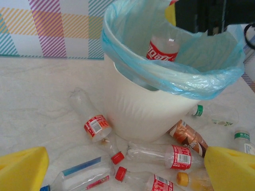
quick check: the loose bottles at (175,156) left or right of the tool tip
Right.

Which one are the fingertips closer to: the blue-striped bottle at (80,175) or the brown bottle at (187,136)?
The blue-striped bottle.

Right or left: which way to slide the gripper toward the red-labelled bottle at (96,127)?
Left.

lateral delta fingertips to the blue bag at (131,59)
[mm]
9mm right.

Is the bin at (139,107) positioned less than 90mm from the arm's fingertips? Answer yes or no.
No.

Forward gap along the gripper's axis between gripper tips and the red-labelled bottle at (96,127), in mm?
253mm.

